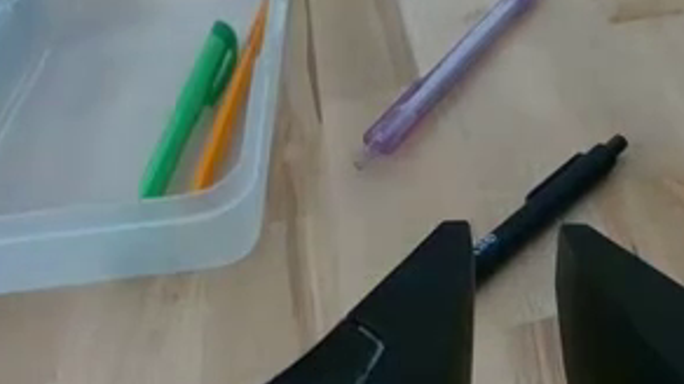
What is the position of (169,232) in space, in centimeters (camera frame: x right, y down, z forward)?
(-5.5, 1.3, 25.8)

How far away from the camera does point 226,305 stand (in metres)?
0.262

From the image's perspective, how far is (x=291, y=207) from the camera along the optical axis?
0.947 ft

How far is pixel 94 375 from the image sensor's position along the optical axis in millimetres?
254

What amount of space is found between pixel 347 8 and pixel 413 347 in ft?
1.094

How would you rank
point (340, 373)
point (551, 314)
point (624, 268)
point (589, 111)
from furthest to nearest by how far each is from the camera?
point (589, 111), point (551, 314), point (624, 268), point (340, 373)

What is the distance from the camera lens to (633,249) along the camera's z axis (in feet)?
0.792

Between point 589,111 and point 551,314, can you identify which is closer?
point 551,314

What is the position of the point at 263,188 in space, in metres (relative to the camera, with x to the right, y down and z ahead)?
(-0.027, -0.002, 0.276)

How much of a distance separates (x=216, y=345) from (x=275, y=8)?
0.493 ft

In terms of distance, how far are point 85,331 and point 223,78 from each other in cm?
13.5

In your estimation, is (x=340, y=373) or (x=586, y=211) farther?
(x=586, y=211)

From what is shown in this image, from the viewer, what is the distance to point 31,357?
263 mm

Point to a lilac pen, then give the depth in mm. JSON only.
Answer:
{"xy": [450, 66], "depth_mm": 322}

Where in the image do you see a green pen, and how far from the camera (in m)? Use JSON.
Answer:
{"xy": [190, 104], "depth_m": 0.332}

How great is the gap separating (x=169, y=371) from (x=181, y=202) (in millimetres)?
52

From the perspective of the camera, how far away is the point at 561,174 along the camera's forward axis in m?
0.262

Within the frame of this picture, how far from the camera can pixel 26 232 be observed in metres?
0.259

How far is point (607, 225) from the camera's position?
0.250 meters
